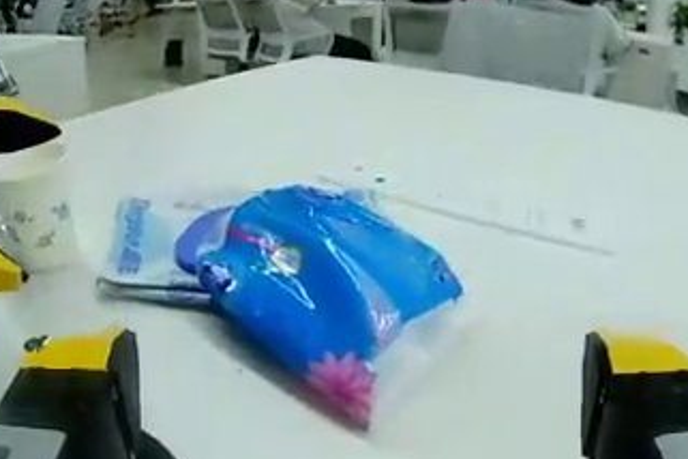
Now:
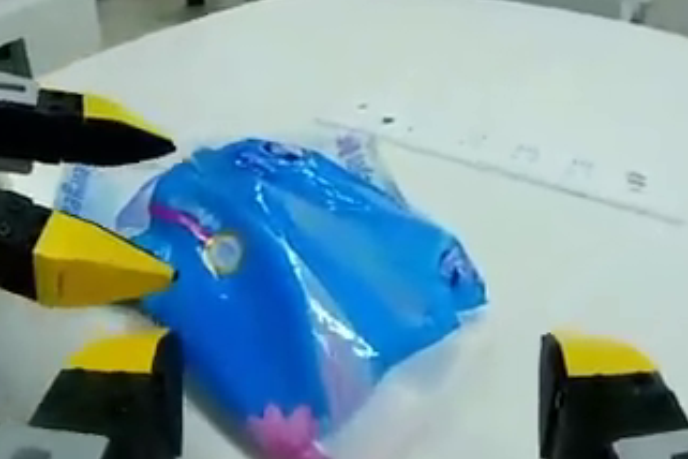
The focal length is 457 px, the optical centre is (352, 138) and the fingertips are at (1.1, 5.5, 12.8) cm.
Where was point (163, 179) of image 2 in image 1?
[237, 211]
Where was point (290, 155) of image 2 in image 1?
[328, 196]
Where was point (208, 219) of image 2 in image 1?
[273, 238]
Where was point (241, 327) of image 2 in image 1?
[303, 307]
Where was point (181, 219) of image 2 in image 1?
[249, 238]
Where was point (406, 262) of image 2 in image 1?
[413, 263]
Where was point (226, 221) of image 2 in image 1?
[287, 239]
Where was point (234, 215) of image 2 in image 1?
[295, 234]
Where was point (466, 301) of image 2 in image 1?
[449, 293]
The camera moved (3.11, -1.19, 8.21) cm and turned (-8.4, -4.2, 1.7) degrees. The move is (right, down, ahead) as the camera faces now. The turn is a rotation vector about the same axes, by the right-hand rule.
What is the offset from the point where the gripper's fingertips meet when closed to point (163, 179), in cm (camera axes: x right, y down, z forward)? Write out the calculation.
Same point in image 1: (237, 211)
Lens distortion: small
Without the rotation = (237, 211) rotated by (8.4, 4.2, -1.7) degrees = (274, 146)
Shift in x = 274 − 163 = 111 px
Pixels from centre = 274 − 352 = -78 px
Depth = (focal length × move right − pixels from centre × move ahead) / shift = (457 × 3.11 − (-78) × 8.21) / 111 = (1421.27 − (-640.38)) / 111 = 2061.65 / 111 = 18.6 cm
Right of the camera ≈ -8.2 cm
Down from the camera ≈ 1.8 cm
Offset = (right, down, depth) − fingertips = (-8.2, 1.8, 18.6) − (1.1, 5.5, 12.8) = (-9.3, -3.7, 5.8) cm
Between the fingers? no
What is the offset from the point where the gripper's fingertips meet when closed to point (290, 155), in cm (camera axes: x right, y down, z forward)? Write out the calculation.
Same point in image 1: (328, 196)
Lens distortion: small
Without the rotation = (328, 196) rotated by (8.4, 4.2, -1.7) degrees = (362, 129)
Shift in x = 362 − 290 = 72 px
Pixels from centre = 362 − 352 = 10 px
Depth = (focal length × move right − pixels from centre × move ahead) / shift = (457 × 3.11 − 10 × 8.21) / 72 = (1421.27 − 82.1) / 72 = 1339.17 / 72 = 18.6 cm
Right of the camera = (x − centre x) × depth / focal length = (290 − 352) × 18.6 / 457 = -2.5 cm
Down from the camera = (y − centre y) × depth / focal length = (155 − 138) × 18.6 / 457 = 0.7 cm
Offset = (right, down, depth) − fingertips = (-2.5, 0.7, 18.6) − (1.1, 5.5, 12.8) = (-3.6, -4.8, 5.8) cm
Between the fingers? no
